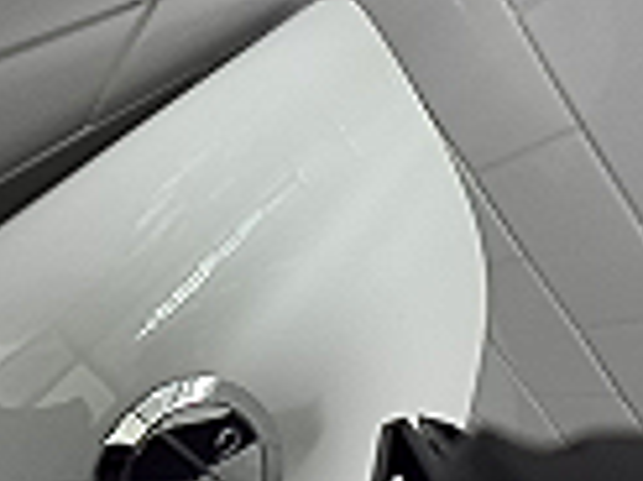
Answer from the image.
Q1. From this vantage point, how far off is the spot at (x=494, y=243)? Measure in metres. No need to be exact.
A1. About 0.38 metres.

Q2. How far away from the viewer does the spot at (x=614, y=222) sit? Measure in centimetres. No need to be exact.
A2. About 32 centimetres.

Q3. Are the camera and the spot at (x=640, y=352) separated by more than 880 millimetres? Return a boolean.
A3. False

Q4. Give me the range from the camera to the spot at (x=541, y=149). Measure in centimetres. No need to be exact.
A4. About 32 centimetres.

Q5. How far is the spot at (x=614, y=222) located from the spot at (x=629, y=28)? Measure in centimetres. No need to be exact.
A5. About 12 centimetres.

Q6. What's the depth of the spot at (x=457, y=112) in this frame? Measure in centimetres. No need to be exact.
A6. About 34 centimetres.

